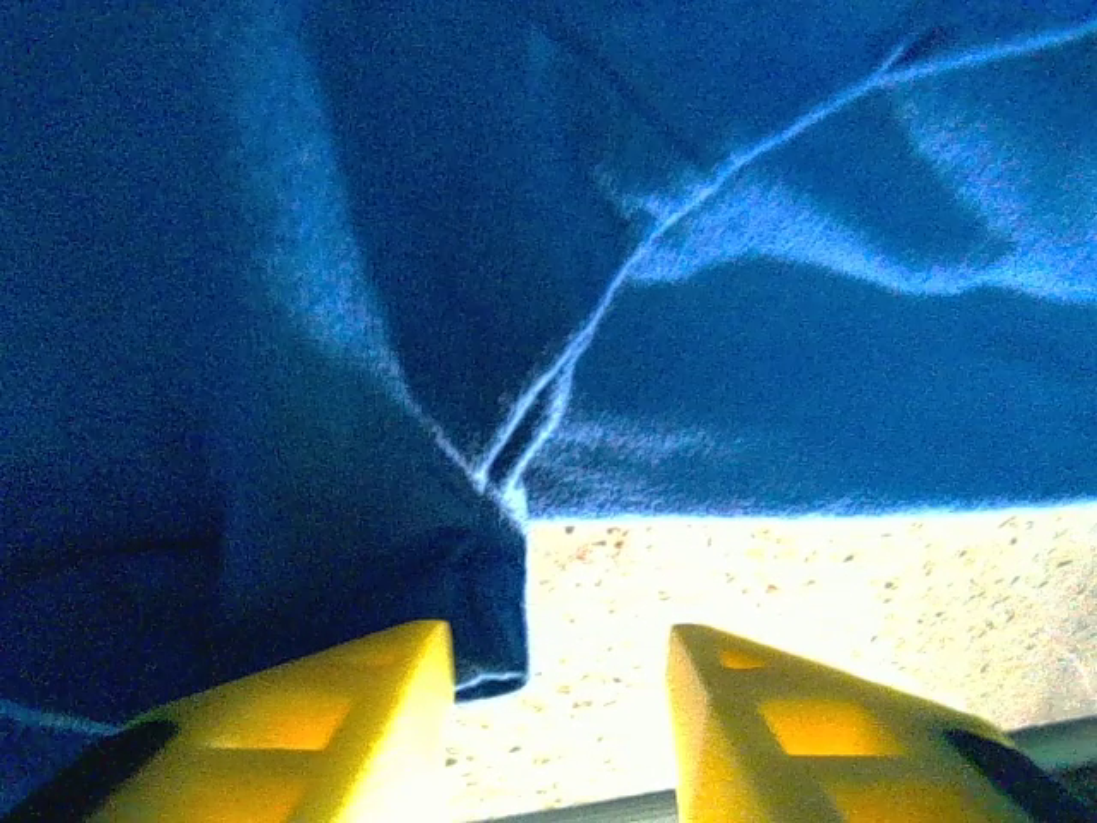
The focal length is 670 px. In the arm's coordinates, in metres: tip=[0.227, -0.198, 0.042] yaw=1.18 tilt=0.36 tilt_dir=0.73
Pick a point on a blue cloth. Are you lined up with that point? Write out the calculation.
Blue cloth: pixel (379, 283)
Where the gripper would land: (523, 564)
Error right in the image ≈ -0.015 m
Error up in the image ≈ 0.048 m
Image right, in the arm's axes = (cos(yaw), sin(yaw)) = (cos(1.18), sin(1.18)) = (0.381, 0.925)
Image up, in the arm's axes = (-sin(yaw), cos(yaw)) = (-0.925, 0.381)
Move = error right × image right + error up × image up = -0.015 × (0.381, 0.925) + 0.048 × (-0.925, 0.381) = (-0.050, 0.004) m
Goal = tip + move = (0.227, -0.198) + (-0.050, 0.004) = (0.177, -0.194) m
Length of the move = √((-0.050)² + 0.004²) = 0.050 m
Lined up (within 0.02 m)? 0.050 ≥ 0.02, so no
